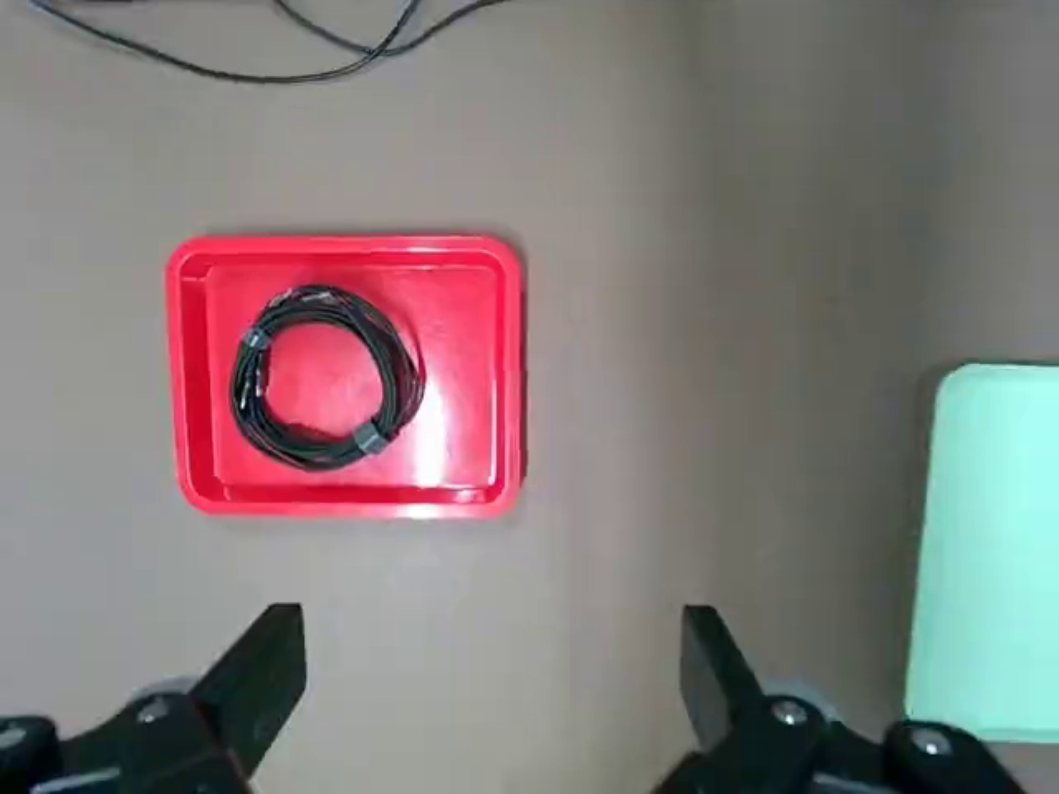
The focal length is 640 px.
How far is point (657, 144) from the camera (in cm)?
60.0
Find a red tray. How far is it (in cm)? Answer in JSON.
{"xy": [450, 290], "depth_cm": 62.0}
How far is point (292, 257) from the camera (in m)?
0.60
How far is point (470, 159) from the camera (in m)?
0.61
